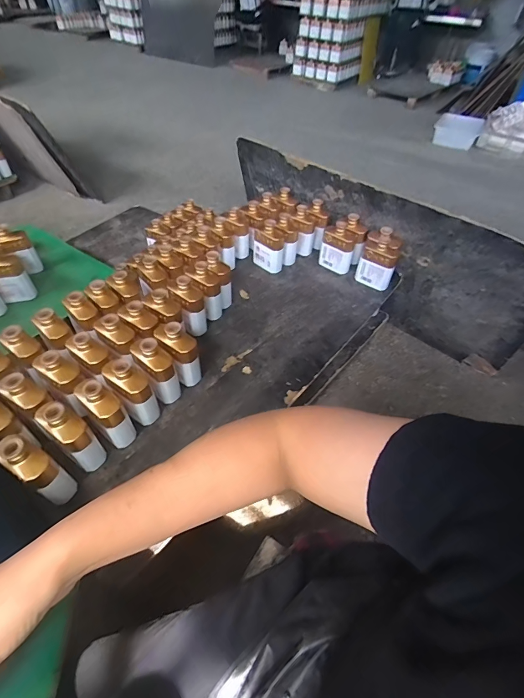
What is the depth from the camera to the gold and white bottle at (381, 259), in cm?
119.6
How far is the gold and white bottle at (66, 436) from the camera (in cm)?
71.8
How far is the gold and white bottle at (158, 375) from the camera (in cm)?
84.1
